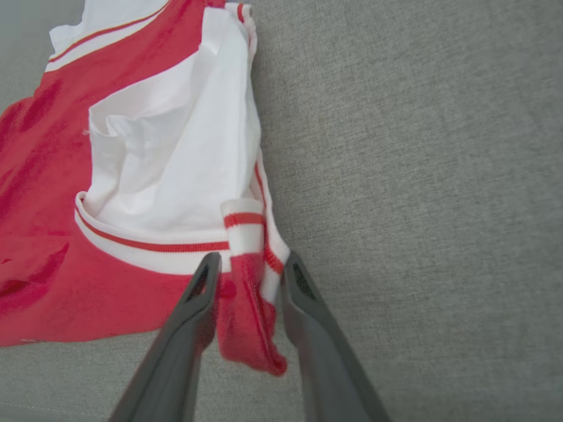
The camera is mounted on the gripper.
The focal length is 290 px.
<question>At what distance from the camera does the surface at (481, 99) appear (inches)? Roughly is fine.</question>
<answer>Somewhere near 4 inches.</answer>
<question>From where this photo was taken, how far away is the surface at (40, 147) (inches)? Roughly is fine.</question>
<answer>7 inches or so.</answer>
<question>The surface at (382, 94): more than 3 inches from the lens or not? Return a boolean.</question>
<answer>True</answer>
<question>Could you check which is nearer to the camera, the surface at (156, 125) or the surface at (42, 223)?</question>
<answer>The surface at (156, 125) is closer to the camera.</answer>
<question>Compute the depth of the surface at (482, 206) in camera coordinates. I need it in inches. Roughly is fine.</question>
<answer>Depth: 4 inches.</answer>
